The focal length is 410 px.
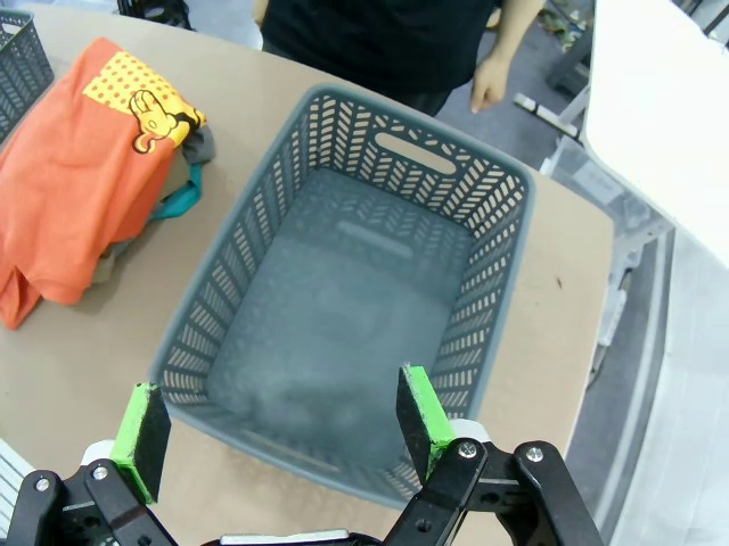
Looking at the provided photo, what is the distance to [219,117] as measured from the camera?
17.83 inches

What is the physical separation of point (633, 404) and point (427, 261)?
1.426 m

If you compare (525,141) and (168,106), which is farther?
(525,141)

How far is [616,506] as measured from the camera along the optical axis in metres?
1.177

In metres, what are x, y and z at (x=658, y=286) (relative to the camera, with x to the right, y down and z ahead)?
(1.291, 0.017, 1.497)

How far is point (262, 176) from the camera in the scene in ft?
1.007

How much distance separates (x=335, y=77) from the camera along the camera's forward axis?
0.490 meters

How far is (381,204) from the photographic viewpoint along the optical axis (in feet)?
1.446

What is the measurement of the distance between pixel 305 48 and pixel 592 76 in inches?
20.03

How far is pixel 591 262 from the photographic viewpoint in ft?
1.532

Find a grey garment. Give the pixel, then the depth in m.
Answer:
(202, 140), 0.399 m

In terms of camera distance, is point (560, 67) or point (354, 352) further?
point (560, 67)

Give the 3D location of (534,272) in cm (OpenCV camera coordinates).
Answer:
(19.5, -1.1, 44.8)

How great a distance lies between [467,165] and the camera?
14.34 inches

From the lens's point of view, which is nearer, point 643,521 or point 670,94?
point 670,94

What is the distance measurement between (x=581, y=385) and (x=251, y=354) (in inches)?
14.04

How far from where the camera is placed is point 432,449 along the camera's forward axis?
3.84 inches

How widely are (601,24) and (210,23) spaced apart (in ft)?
5.501
